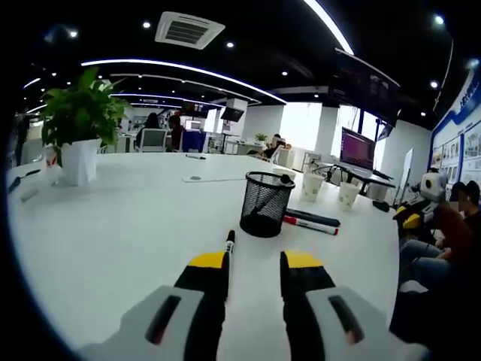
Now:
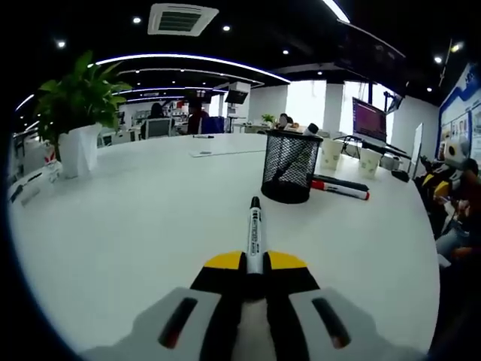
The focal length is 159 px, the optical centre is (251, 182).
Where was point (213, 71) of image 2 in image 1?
[213, 86]
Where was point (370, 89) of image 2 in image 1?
[361, 117]
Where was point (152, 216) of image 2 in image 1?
[149, 238]
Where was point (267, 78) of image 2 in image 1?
[264, 97]
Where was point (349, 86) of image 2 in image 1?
[344, 110]
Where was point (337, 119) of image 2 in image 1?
[329, 143]
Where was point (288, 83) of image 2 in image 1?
[284, 104]
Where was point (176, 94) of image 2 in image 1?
[174, 103]
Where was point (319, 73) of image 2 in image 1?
[316, 95]
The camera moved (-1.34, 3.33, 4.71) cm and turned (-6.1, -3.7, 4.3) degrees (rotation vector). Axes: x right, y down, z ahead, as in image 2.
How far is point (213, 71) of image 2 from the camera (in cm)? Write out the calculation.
Match in image 1: (213, 86)
Lens distortion: too large to triangulate
Depth by eye ≈ 439.8 cm
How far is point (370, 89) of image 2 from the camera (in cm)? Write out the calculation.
Match in image 1: (361, 117)
Lens distortion: too large to triangulate
Depth by eye ≈ 70.0 cm
